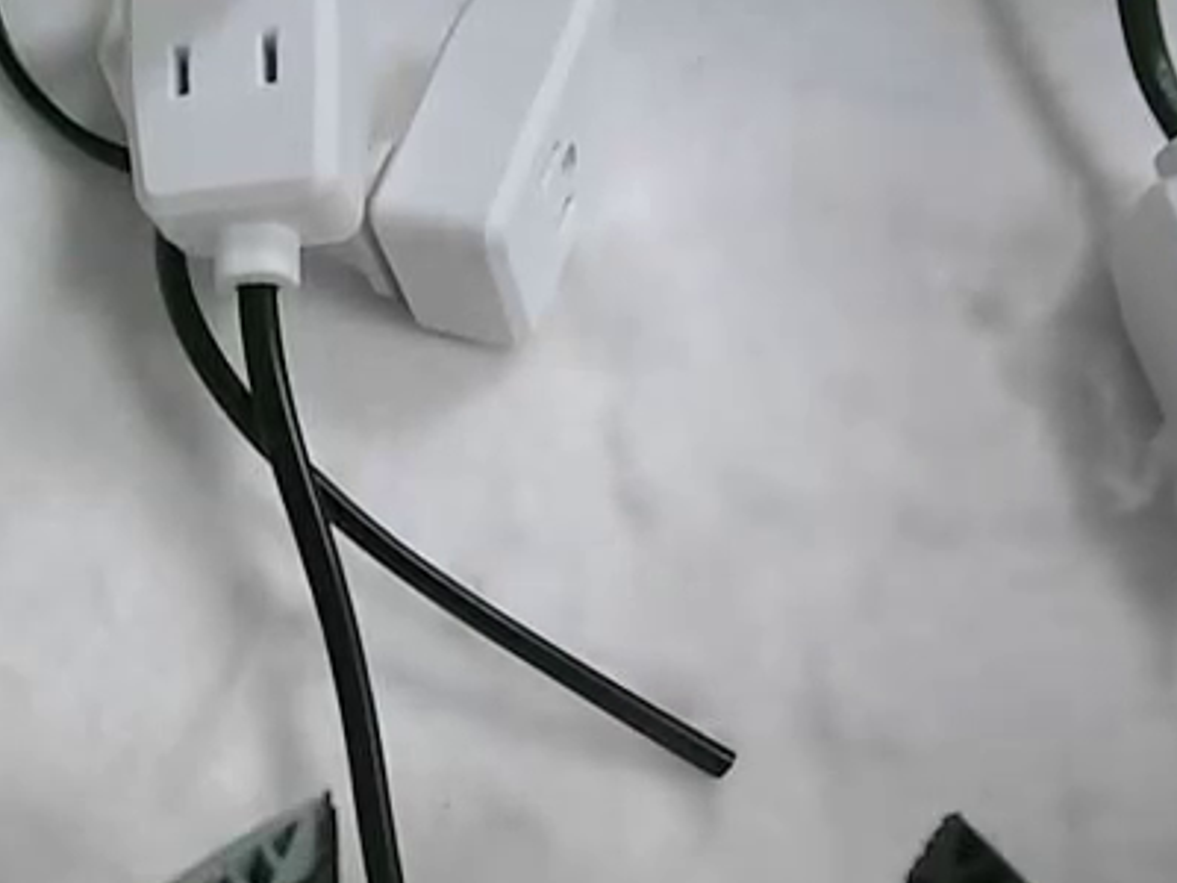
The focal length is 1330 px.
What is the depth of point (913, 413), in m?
0.19
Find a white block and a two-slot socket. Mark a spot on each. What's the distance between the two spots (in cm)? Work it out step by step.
White block: pixel (489, 139), depth ≈ 16.9 cm
Two-slot socket: pixel (245, 69), depth ≈ 16.5 cm
Difference in the image plane ≈ 3.1 cm
Depth difference = 16.9 - 16.5 = 0.4 cm
Straight-line distance = √(difference in the image plane² + depth difference²) = √(3.1² + 0.4²) = 3.1 cm
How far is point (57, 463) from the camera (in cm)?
18.8
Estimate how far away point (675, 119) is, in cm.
19.8
